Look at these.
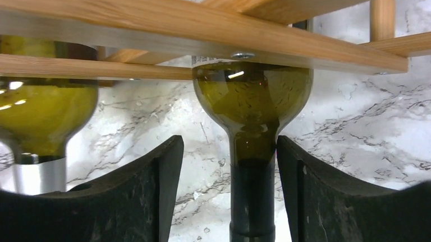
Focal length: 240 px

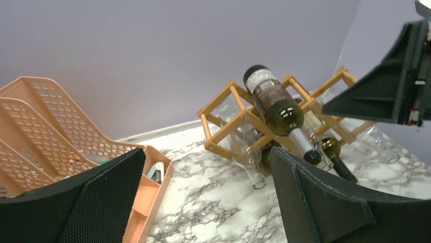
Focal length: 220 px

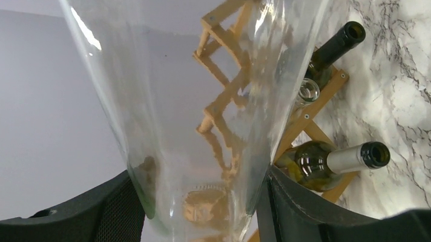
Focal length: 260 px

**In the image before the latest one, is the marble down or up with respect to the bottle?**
down

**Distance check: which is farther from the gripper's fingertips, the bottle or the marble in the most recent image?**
marble

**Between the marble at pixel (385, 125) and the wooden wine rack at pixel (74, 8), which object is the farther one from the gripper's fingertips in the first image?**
marble

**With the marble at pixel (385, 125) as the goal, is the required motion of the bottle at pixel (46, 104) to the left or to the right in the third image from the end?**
right

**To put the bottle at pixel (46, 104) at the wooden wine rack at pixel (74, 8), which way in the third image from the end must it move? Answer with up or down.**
up

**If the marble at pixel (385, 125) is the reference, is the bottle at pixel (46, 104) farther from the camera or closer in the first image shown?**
closer

